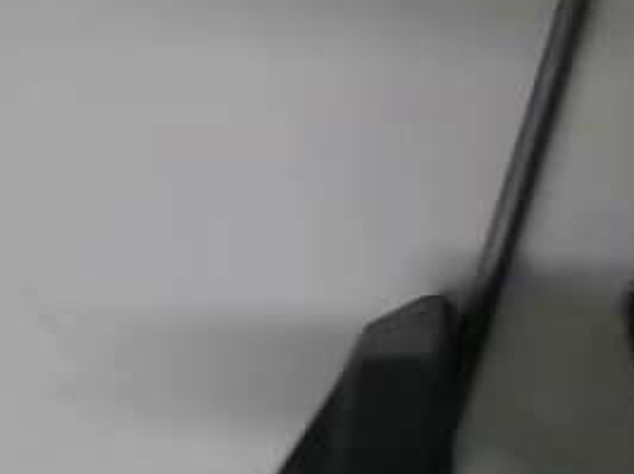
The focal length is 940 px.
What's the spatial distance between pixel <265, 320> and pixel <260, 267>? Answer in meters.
0.006 meters
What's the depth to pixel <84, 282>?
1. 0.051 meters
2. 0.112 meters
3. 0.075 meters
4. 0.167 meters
2.
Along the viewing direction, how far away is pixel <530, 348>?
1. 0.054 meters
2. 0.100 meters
2.
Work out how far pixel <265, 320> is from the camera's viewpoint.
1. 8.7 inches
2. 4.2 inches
2.
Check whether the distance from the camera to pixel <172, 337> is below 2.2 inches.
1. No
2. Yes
1.
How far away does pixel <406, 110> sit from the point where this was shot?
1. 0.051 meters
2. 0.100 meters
2.
